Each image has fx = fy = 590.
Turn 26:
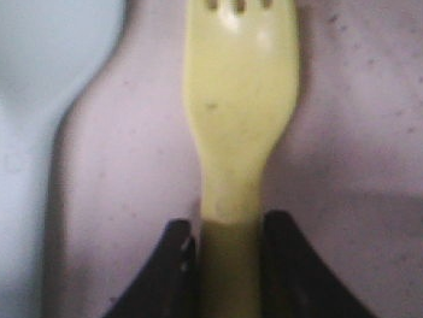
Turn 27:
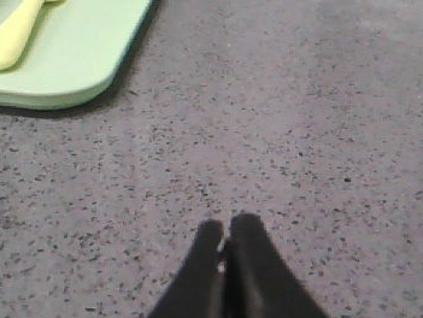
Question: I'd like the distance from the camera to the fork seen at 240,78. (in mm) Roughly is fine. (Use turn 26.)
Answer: 116

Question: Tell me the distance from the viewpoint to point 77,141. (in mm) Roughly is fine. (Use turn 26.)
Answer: 135

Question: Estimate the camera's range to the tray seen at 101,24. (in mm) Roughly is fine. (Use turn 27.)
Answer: 396

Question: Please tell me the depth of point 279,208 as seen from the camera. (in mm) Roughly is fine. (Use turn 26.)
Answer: 133

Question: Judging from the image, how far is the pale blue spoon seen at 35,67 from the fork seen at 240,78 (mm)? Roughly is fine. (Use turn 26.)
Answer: 44

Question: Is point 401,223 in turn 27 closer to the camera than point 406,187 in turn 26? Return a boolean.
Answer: false

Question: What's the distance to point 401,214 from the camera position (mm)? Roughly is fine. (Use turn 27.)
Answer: 258

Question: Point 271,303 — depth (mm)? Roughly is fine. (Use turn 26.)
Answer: 102

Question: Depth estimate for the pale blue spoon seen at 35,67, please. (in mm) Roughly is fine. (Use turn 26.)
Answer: 126

